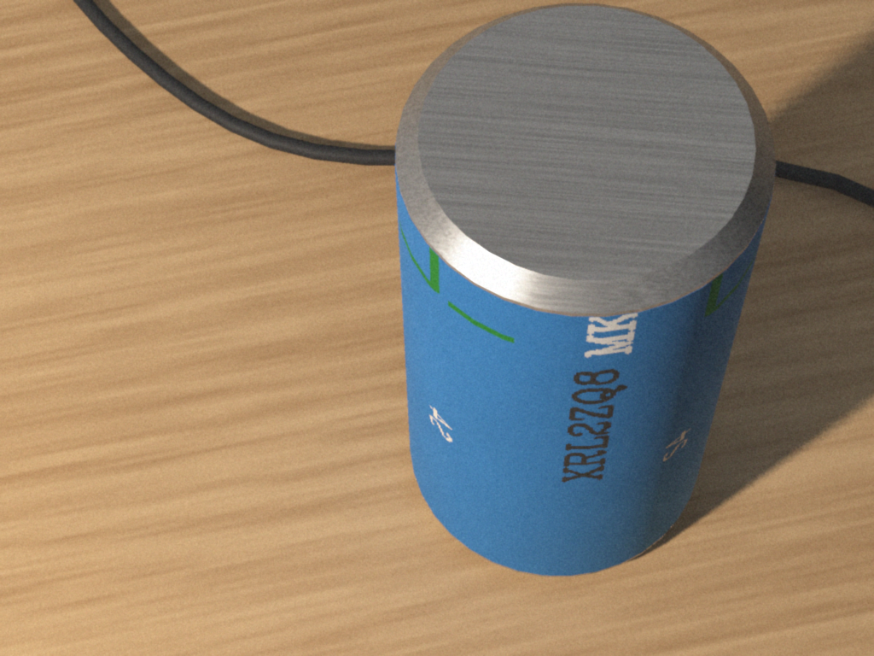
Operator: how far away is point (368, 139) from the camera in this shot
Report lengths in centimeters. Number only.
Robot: 46.1
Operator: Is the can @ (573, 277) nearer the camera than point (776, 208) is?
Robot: Yes.
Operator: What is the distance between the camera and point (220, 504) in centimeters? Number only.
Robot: 41.1
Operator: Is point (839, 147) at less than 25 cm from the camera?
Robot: No.
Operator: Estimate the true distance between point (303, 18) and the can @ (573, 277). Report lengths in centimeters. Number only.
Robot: 20.7
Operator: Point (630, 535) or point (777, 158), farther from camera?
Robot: point (777, 158)
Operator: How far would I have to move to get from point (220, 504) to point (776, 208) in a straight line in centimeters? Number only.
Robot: 15.5
